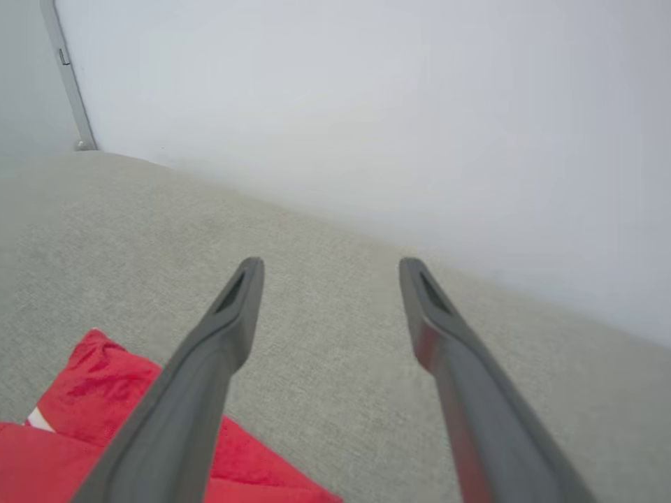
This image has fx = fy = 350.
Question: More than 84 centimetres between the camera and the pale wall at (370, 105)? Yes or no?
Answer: No

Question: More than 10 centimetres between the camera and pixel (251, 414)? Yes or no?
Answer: Yes

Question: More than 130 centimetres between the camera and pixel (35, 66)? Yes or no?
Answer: No

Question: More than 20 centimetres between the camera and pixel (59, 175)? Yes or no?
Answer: Yes

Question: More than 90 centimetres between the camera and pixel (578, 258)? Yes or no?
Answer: No

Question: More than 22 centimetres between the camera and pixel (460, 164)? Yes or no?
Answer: Yes

